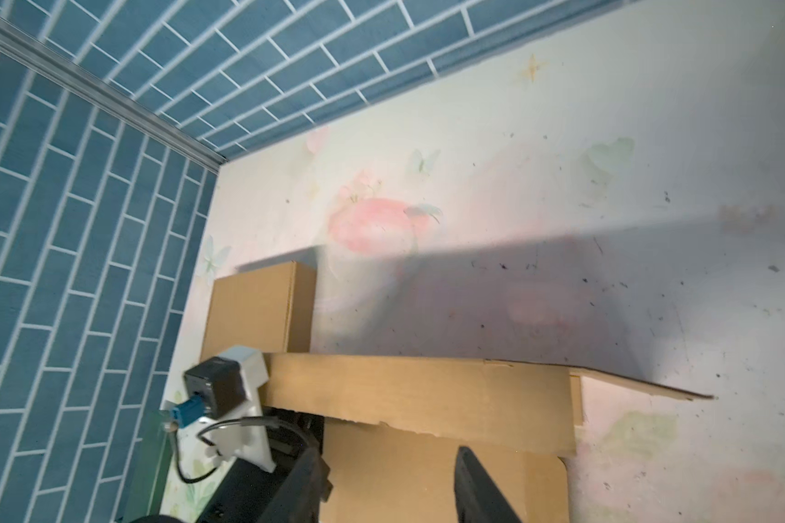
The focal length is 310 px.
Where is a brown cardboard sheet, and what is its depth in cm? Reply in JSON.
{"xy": [464, 398], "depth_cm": 17.4}
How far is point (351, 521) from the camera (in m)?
0.325
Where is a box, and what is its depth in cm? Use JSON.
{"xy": [409, 408], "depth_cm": 18.9}
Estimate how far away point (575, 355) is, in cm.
26.1
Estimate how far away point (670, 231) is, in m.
0.246
